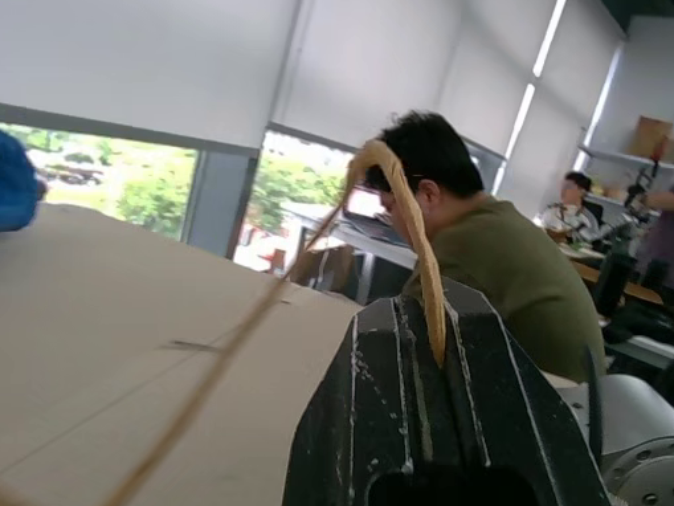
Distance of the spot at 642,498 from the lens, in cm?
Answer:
Depth: 21.0 cm.
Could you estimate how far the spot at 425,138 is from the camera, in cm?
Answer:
Depth: 102.2 cm.
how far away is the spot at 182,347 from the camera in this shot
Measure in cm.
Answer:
Depth: 44.9 cm.
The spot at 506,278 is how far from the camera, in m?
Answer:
It's roughly 0.871 m from the lens.
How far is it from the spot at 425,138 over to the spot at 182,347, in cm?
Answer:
My estimate is 71.7 cm.
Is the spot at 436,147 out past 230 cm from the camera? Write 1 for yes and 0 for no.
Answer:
0
